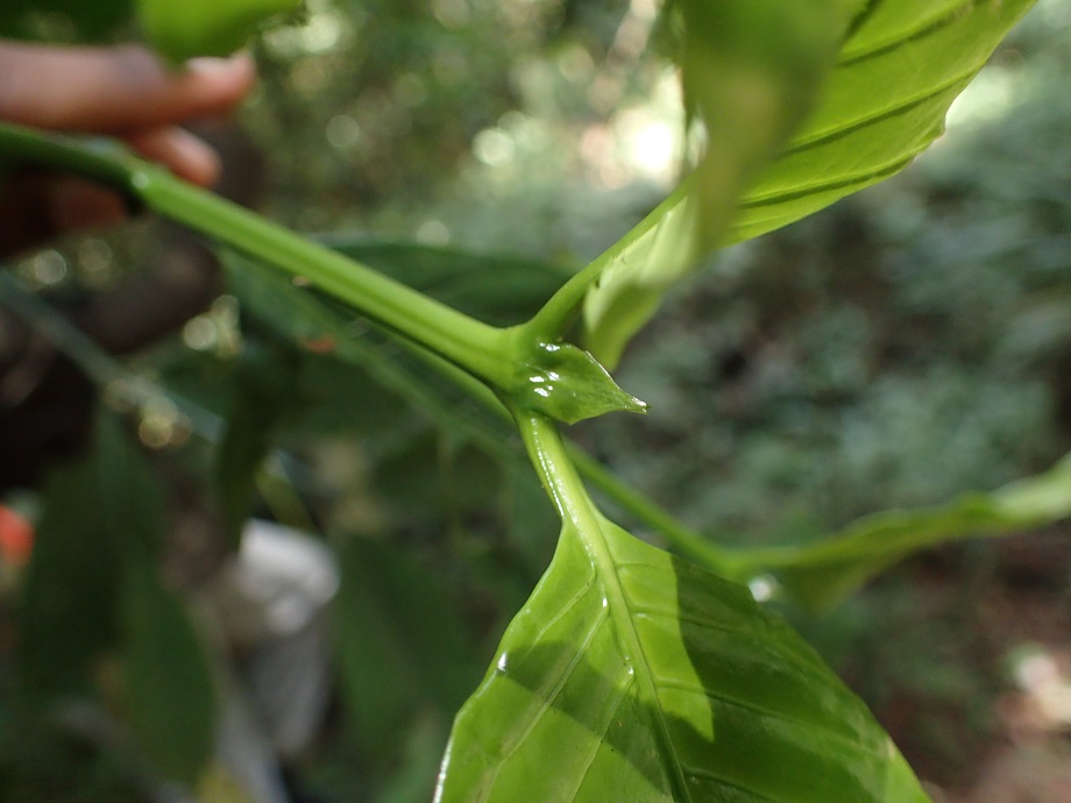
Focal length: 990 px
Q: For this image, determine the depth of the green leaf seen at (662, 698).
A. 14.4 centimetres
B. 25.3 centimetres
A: A
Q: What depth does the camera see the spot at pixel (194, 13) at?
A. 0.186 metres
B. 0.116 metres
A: A
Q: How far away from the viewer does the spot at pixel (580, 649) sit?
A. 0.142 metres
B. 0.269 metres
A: A
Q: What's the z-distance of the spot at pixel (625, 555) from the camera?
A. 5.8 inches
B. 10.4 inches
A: A
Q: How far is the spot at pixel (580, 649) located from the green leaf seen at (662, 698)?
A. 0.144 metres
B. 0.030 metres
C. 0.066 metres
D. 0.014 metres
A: D
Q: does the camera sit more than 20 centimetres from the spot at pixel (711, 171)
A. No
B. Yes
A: A
